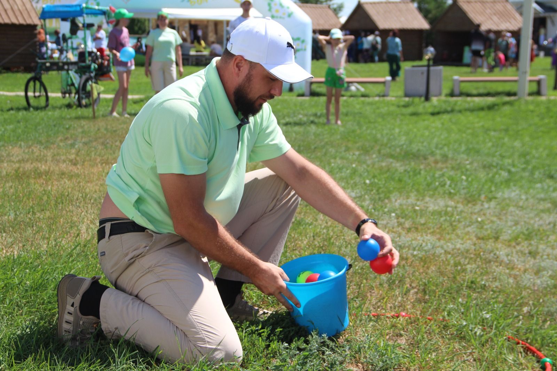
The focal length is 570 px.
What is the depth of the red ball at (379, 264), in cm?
277.9
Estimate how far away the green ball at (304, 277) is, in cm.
305.3
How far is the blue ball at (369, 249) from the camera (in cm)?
273.8
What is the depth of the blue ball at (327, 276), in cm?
295.1
